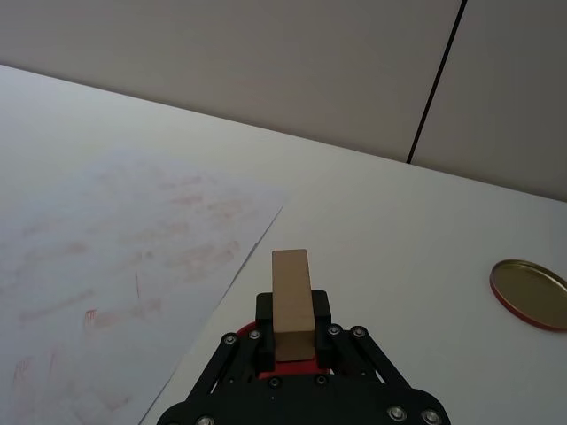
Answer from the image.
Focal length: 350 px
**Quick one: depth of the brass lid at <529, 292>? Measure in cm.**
around 27.9 cm

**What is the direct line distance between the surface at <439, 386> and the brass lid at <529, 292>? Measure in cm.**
around 12.6 cm

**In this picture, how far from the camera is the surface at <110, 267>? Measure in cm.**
around 26.4 cm

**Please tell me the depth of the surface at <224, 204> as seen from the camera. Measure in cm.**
around 33.3 cm

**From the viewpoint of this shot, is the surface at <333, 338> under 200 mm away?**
yes

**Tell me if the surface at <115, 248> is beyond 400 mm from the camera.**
no

